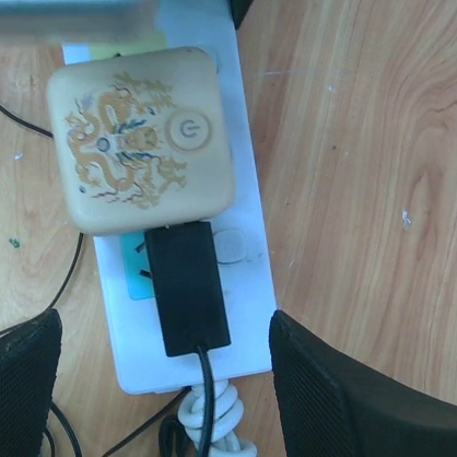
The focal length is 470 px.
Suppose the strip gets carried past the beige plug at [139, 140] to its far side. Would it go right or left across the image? left
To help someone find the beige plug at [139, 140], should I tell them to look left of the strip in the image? yes
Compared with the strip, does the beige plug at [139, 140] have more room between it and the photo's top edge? no
